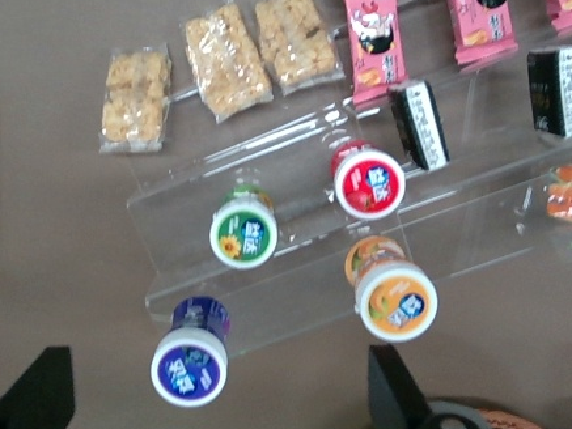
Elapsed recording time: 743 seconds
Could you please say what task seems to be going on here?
A gripper seems to be picking up or arranging small packaged snacks and bottles around a clear display rack.
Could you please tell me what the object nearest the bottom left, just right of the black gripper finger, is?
It is a small plastic bottle with a white lid and a blue-purple label.
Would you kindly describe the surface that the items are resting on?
They are on a plain brownish-grey surface, some of them on a clear plastic stepped rack.
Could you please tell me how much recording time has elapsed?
743 seconds
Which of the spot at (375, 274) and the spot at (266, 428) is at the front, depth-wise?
spot at (375, 274)
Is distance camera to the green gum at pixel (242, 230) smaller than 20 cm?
no
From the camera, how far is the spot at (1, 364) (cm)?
62
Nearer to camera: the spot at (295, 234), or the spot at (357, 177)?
spot at (357, 177)
